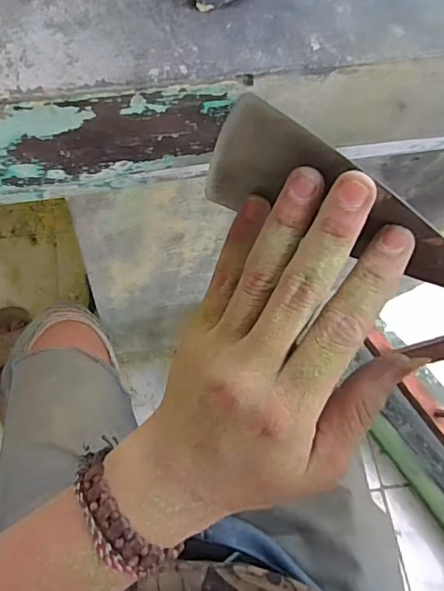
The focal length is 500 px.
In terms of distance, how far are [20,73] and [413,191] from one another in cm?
36.8

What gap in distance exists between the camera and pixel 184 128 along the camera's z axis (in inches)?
7.91

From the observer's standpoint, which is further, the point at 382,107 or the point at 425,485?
the point at 425,485

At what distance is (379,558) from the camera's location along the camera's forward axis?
0.503 meters

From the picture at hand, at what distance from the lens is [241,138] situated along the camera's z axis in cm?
20.4

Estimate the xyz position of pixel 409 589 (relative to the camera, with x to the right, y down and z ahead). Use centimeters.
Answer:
(33.6, 53.2, 109.5)

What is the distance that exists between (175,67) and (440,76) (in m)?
0.109

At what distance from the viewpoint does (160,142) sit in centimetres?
20.8

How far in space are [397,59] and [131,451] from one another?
0.206 metres

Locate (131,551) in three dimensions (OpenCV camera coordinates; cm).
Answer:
(-4.2, 11.3, 24.3)

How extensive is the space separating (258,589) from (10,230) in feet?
2.940

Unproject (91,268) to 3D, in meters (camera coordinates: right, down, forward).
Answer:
(-0.128, -0.028, 0.479)

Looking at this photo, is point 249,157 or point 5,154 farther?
point 249,157

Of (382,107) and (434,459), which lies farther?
(434,459)

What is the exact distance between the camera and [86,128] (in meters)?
0.184

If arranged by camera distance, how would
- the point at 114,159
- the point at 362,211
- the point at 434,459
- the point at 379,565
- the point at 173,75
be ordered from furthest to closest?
the point at 434,459 > the point at 379,565 > the point at 114,159 > the point at 362,211 > the point at 173,75

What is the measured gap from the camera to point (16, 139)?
0.181 metres

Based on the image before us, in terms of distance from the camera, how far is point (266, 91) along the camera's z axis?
0.189 metres

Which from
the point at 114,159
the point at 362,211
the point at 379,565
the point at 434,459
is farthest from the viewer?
the point at 434,459

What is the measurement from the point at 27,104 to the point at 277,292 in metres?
0.120

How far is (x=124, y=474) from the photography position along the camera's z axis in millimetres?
249

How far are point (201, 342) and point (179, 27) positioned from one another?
0.133 m

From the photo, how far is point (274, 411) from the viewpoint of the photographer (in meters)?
0.210
